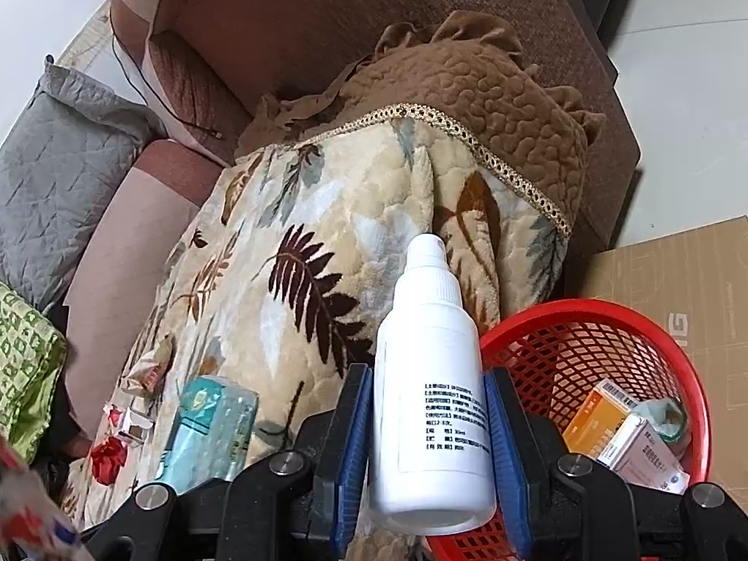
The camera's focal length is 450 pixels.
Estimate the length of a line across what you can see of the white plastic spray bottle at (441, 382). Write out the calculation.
True size ~ 2.8 cm
Edges: (373, 391), (482, 378)
Size in the image = sqrt((482 - 373)**2 + (391 - 378)**2) = 110 px
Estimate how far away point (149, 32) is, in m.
0.74
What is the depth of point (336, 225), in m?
0.36
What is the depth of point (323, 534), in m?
0.07
